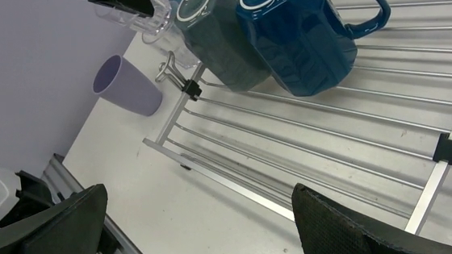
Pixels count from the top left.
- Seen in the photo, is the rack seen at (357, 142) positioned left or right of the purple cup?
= right
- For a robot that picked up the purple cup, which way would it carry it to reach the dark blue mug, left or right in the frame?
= right
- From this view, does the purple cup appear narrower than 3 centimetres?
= no
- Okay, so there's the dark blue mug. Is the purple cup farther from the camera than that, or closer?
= farther
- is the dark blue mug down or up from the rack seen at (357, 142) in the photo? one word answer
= up
